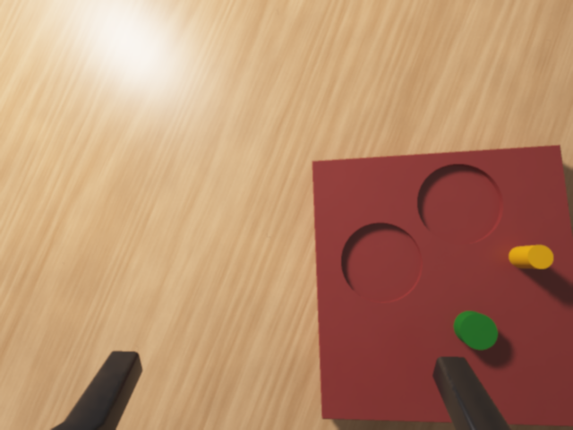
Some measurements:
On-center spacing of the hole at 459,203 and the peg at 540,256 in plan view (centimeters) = 3.6
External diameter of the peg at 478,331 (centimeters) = 1.5
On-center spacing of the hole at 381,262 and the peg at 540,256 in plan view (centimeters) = 6.3
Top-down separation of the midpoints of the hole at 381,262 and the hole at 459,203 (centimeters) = 4.7
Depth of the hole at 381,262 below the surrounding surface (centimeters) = 0.4
